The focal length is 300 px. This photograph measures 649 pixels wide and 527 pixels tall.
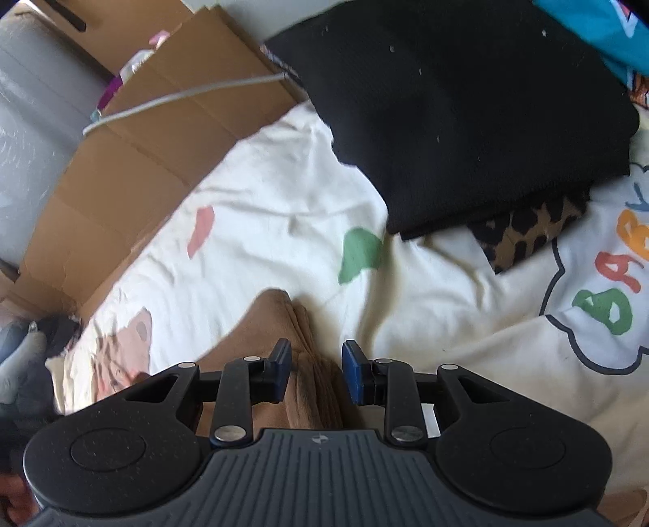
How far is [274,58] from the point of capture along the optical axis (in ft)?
0.70

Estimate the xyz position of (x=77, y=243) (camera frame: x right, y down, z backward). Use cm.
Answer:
(-53.2, -7.1, -49.1)

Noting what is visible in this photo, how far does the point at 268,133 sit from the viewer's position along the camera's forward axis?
0.37 metres

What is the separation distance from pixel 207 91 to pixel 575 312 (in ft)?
1.54

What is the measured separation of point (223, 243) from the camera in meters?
0.33

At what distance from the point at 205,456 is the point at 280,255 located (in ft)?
0.73

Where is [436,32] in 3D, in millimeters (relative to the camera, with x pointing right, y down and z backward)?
(75, -161, -139)

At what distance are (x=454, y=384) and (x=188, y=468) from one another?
0.07 meters

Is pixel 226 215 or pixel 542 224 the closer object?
pixel 542 224

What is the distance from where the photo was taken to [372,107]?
0.17 meters

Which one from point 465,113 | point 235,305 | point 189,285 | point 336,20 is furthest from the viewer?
point 189,285

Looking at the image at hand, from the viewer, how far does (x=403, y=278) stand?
0.649 ft

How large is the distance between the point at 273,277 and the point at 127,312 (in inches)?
11.80

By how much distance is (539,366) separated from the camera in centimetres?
13.1

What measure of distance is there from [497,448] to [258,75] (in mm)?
449

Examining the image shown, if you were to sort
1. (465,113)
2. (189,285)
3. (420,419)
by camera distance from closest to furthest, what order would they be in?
(420,419) → (465,113) → (189,285)

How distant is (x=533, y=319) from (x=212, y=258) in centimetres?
31.2

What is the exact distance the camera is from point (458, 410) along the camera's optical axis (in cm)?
6.4

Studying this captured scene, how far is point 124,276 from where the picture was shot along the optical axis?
467 mm

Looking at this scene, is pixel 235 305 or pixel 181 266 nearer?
pixel 235 305

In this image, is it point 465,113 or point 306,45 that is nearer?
point 465,113

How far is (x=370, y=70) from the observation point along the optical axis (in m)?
0.16

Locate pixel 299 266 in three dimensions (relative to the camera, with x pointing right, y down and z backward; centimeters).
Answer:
(-1.9, -0.8, -25.0)
